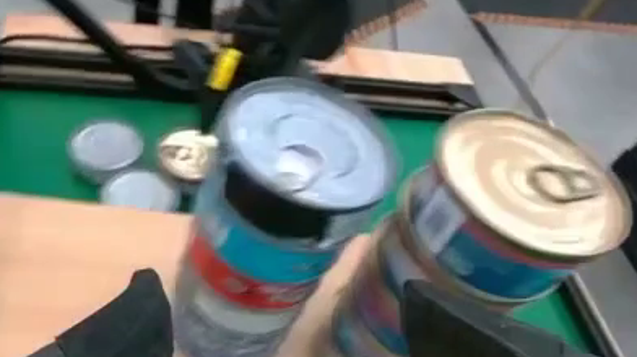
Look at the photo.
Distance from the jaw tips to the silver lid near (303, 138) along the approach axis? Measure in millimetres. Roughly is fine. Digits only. 147
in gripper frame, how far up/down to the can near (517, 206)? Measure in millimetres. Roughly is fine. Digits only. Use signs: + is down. 23
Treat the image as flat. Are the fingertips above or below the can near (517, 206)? below
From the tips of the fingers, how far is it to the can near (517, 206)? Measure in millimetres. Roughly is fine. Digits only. 157
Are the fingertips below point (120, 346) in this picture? no
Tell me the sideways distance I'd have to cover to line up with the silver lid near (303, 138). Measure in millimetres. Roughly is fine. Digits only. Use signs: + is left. -14
